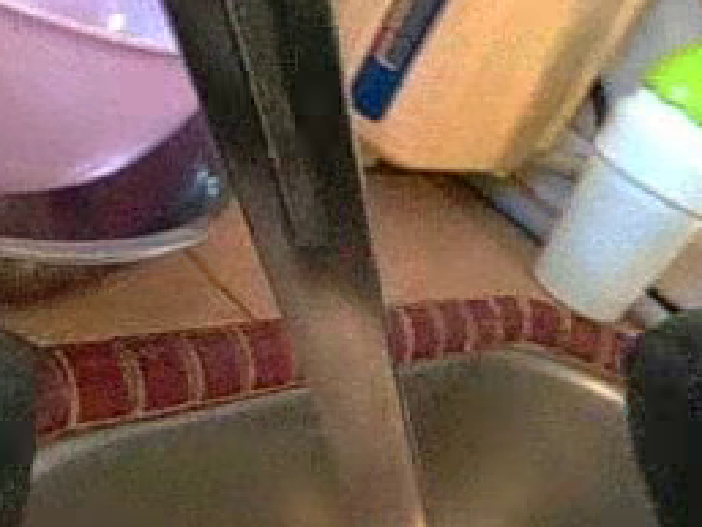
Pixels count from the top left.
Q1. Figure out whether the spot at (15, 12) or the spot at (214, 304) is nearer the camera.
A1. the spot at (15, 12)

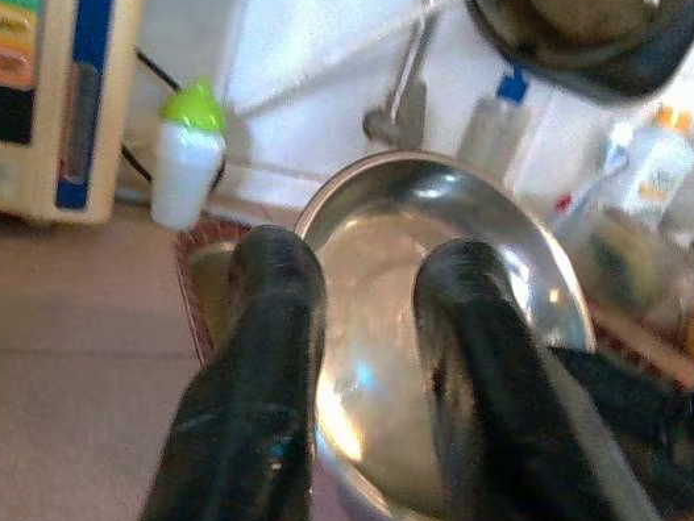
Q2. Figure out whether the bowl at (375, 320) or the spot at (670, 340) is nearer the camera.
A2. the bowl at (375, 320)

